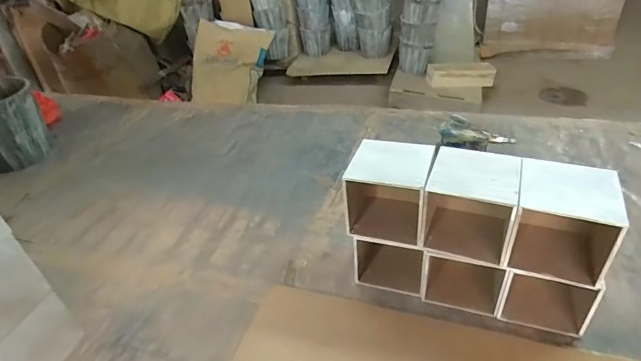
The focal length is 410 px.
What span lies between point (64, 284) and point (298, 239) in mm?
483

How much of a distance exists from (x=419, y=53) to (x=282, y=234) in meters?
2.21

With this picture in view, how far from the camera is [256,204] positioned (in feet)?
2.93

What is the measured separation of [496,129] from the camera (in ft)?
3.51

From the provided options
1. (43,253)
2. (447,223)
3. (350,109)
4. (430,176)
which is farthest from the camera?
(350,109)

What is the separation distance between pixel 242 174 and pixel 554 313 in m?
0.71

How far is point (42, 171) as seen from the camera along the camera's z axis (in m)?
1.19

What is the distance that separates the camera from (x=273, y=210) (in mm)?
878

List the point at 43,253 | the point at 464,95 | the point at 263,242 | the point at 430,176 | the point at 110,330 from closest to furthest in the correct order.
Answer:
the point at 430,176 < the point at 110,330 < the point at 263,242 < the point at 43,253 < the point at 464,95

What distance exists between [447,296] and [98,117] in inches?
51.98

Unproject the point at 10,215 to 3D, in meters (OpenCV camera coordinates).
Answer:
(-0.787, 0.089, 1.030)

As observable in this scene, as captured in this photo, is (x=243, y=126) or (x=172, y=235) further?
(x=243, y=126)

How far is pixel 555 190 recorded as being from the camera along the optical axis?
0.50 meters

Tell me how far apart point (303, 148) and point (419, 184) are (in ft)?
1.93

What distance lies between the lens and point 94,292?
784 mm

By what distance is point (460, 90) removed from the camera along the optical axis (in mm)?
2457

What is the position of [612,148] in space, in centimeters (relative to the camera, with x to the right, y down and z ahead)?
(68.7, -7.6, 95.3)

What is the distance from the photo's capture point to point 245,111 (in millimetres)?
1356

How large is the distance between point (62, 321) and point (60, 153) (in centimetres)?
80.3

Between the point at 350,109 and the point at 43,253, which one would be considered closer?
the point at 43,253

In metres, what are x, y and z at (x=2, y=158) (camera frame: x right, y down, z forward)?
(-0.920, -0.065, 1.174)

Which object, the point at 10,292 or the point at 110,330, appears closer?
the point at 10,292

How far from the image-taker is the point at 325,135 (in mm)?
1132
